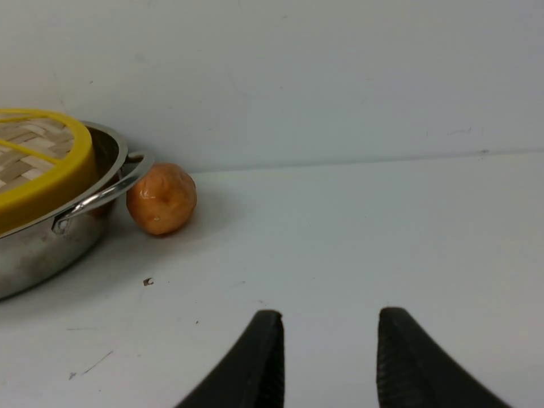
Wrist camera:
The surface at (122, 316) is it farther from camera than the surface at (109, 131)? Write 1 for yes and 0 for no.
0
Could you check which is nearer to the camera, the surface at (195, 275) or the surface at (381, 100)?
the surface at (195, 275)
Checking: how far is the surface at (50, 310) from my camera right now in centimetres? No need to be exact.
42 centimetres
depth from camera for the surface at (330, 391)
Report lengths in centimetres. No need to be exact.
31 centimetres
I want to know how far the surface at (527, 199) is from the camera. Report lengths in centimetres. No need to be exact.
48 centimetres
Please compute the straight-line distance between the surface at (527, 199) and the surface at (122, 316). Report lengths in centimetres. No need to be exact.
38 centimetres
